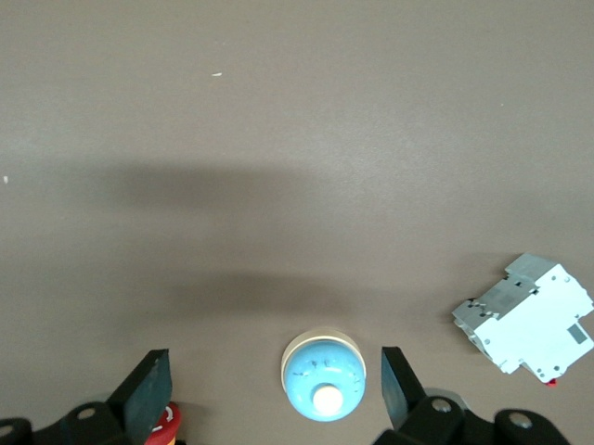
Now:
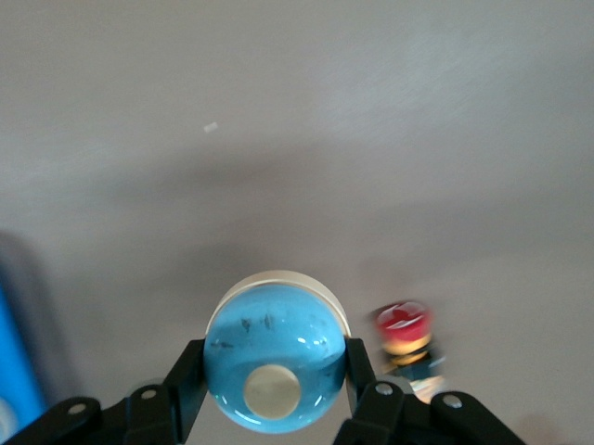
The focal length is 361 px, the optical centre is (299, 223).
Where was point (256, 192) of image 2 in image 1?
[57, 251]
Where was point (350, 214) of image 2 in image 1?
[148, 297]
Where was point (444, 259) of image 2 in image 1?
[234, 363]
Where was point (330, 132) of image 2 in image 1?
[143, 212]
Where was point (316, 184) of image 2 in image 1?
[119, 259]
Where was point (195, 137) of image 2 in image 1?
[4, 182]
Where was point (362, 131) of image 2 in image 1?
[174, 220]
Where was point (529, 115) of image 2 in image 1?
[334, 246]
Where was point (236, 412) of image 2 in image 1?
moved
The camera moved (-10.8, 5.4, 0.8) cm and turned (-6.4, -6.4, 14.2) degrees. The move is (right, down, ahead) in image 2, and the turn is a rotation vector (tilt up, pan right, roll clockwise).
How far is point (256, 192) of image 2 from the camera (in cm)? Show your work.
In image 1: (57, 251)
Lens distortion: small
Without the rotation = (57, 251) rotated by (6.4, 6.4, -14.2) degrees = (122, 260)
Disparity in x = 122 - 256 = -134 px
Pixels from centre = 122 - 299 = -177 px
Depth = (focal length * move right - pixels from centre * move ahead) / disparity = (361 * (-10.8) - (-177) * 0.8) / (-134) = (-3898.8 - (-141.6)) / (-134) = -3757.2 / (-134) = 28.0 cm
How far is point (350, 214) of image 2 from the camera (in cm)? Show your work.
In image 1: (148, 297)
Lens distortion: small
Without the rotation = (148, 297) rotated by (6.4, 6.4, -14.2) degrees = (212, 282)
Disparity in x = 212 - 350 = -138 px
Pixels from centre = 212 - 299 = -87 px
Depth = (focal length * move right - pixels from centre * move ahead) / disparity = (361 * (-10.8) - (-87) * 0.8) / (-138) = (-3898.8 - (-69.6)) / (-138) = -3829.2 / (-138) = 27.7 cm
